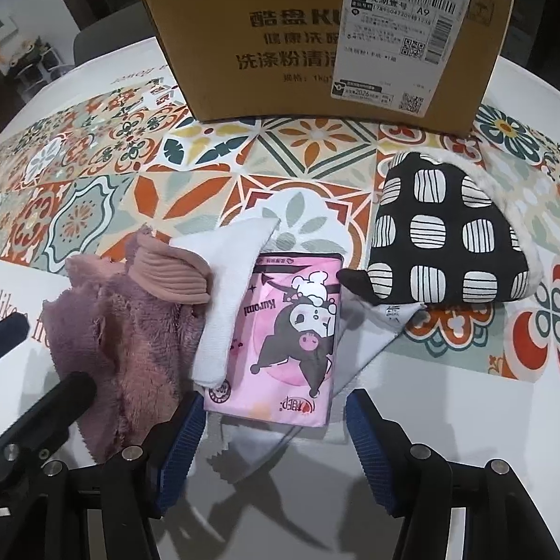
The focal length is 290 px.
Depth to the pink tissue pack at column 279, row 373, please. That's 11 centimeters.
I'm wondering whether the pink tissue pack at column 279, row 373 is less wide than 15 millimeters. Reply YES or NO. NO
